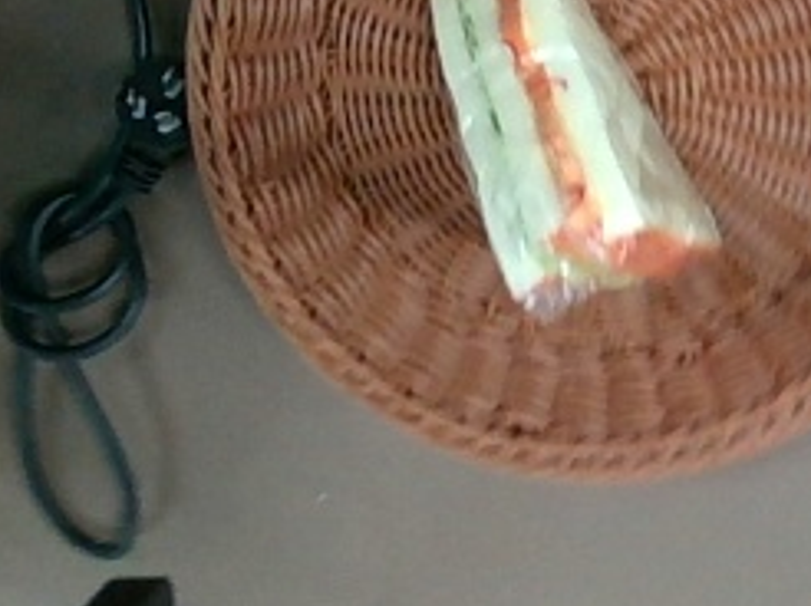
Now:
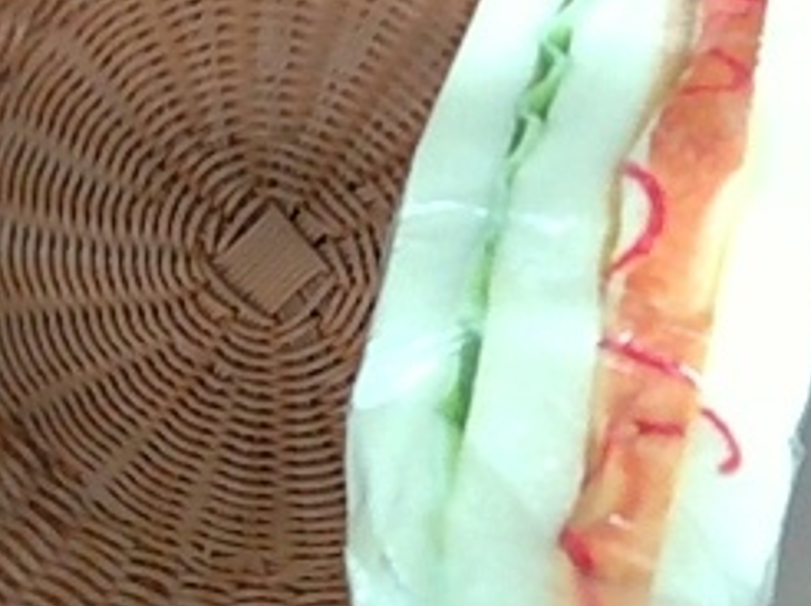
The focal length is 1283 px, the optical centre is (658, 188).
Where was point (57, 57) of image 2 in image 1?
out of view
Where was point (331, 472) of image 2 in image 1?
hidden
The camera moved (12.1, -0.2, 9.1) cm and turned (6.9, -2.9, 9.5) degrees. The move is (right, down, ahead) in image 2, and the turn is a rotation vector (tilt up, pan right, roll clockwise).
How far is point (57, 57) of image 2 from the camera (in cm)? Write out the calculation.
Same point in image 1: out of view, so can't triangulate
Depth ≈ 40.9 cm
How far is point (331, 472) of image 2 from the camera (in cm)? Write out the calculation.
Same point in image 1: hidden, so can't triangulate
Depth ≈ 41.5 cm
